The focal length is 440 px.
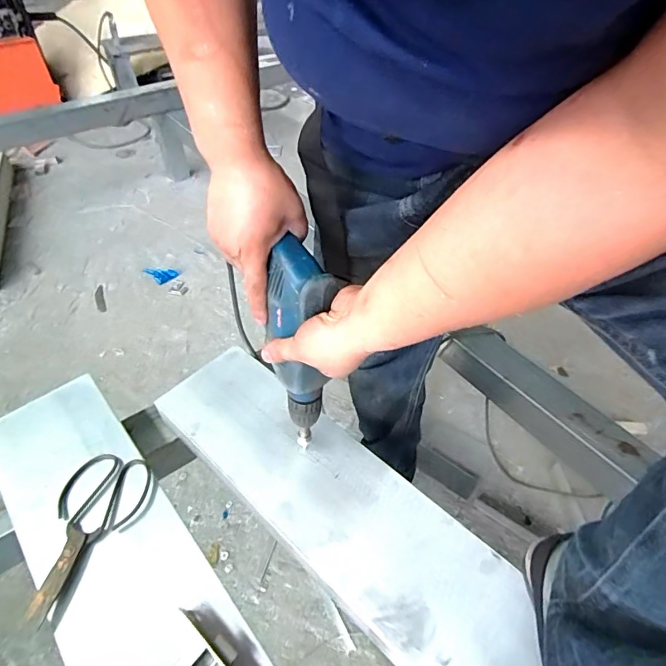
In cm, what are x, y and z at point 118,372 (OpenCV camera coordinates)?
(-61.5, 11.4, 127.4)

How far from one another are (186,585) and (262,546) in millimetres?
512

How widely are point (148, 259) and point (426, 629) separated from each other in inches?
60.99

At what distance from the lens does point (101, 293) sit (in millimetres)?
1526

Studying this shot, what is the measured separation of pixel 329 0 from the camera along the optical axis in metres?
0.221

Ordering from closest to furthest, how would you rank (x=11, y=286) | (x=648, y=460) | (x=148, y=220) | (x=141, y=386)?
1. (x=648, y=460)
2. (x=141, y=386)
3. (x=11, y=286)
4. (x=148, y=220)

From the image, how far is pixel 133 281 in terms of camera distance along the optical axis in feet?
5.148

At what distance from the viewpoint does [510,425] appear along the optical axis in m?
1.139

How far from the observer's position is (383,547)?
1.631ft

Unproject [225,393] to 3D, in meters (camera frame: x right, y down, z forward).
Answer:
(-0.154, 0.086, 0.633)

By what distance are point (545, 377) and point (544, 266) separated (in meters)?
0.701

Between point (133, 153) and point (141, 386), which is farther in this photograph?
point (133, 153)

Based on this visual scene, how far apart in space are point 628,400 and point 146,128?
101.31 inches

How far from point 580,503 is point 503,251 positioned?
0.995 m

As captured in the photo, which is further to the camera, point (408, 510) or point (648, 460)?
point (648, 460)

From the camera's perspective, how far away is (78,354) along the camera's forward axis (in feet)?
4.380

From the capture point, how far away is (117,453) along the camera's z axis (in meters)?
0.571

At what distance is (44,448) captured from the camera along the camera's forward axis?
574 mm

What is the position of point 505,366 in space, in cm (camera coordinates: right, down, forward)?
(32.7, 6.3, 84.3)

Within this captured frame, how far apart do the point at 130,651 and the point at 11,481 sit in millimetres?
259

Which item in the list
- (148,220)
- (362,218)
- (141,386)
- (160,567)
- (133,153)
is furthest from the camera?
(133,153)

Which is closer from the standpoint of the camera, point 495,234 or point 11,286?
point 495,234

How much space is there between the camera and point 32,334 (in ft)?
4.588
